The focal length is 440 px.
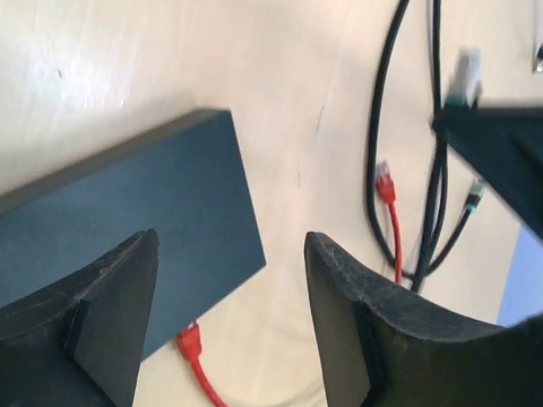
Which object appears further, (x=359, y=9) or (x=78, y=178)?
(x=359, y=9)

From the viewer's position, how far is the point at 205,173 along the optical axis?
8.77 inches

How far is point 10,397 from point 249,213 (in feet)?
0.640

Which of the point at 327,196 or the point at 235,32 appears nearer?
the point at 235,32

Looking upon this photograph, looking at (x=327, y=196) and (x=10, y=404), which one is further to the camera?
(x=327, y=196)

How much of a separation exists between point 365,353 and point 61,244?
141mm

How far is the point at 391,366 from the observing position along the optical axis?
6.5 centimetres

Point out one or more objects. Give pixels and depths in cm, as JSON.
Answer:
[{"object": "red connector", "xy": [189, 343], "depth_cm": 25.2}]

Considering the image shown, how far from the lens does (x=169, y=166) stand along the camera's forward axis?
0.205 m

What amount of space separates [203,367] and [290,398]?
0.109 meters

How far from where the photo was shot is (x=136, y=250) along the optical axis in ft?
0.405

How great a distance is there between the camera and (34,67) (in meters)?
0.174

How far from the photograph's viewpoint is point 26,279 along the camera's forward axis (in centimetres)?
16.9

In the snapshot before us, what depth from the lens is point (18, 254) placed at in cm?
16.4

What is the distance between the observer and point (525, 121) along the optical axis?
0.205 metres

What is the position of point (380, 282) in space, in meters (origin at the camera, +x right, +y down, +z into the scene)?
(0.024, 0.017, 0.099)

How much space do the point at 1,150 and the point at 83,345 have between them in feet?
0.405

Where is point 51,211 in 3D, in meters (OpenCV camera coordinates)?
(-0.086, 0.003, 0.168)
